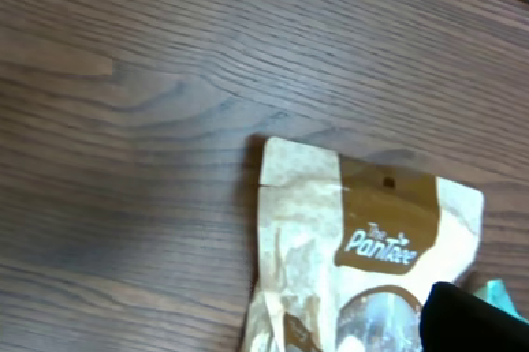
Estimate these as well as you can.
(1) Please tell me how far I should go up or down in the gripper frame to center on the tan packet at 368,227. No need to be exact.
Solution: Down 7 cm.
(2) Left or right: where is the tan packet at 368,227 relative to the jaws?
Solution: Right.
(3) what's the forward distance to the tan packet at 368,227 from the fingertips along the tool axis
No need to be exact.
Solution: ~12 cm.
